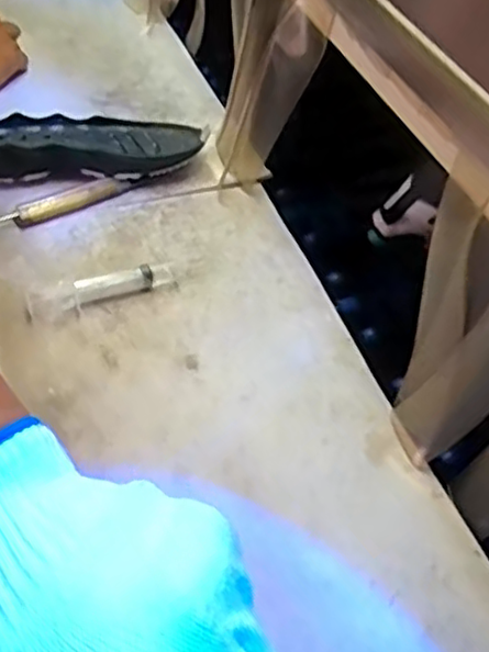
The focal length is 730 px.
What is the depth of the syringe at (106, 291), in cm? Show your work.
Endpoints: (26, 311), (170, 267)
Physical span ≈ 13.3 cm
Span in the image = √((170 − 26)² + (311 − 267)²) = 151 px
Depth = focal length × physical span / span in the image = 730 × 13.3 / 151 = 64.3 cm
